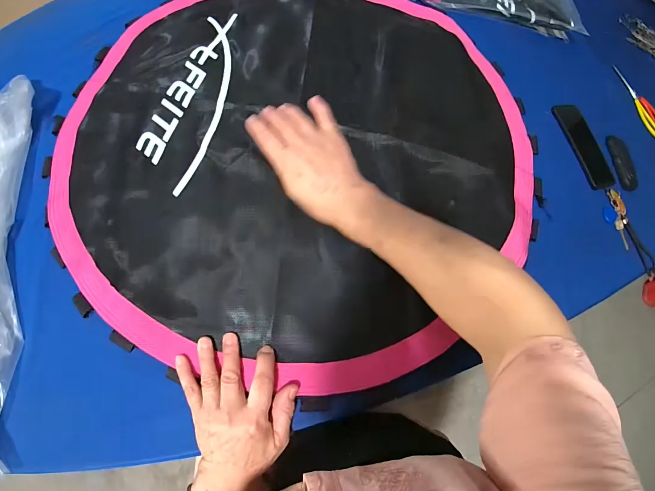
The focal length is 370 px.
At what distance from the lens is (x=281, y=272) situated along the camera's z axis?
1.369ft

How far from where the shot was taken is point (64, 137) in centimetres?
45.0

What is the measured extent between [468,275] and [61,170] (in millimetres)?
542

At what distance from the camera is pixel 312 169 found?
400 mm

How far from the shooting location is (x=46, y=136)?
1.467 feet

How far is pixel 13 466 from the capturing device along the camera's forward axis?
0.988ft

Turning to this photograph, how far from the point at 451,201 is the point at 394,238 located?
5.66 inches

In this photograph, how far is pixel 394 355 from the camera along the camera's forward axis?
40.4 centimetres

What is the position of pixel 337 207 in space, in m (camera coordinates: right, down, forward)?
(0.011, -0.040, 0.391)

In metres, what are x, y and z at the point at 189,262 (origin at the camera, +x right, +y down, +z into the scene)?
(-0.160, 0.018, 0.411)

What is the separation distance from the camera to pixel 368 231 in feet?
1.25

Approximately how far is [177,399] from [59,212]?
30.1 centimetres

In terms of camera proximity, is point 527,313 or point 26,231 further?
point 26,231

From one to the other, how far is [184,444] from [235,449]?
8.1cm

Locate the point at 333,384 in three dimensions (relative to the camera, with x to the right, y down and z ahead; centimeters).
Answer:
(0.9, 15.2, 38.7)

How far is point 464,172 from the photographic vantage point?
478 millimetres

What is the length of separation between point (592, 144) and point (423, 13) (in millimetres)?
390

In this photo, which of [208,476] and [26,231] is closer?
[208,476]

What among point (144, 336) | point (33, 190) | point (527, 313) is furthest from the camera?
point (33, 190)

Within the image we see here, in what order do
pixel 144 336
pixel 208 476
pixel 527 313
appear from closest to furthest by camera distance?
pixel 527 313, pixel 208 476, pixel 144 336

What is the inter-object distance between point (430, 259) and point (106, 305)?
14.25 inches

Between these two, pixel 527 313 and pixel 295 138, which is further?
pixel 295 138

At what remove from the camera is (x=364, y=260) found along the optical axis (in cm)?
42.3
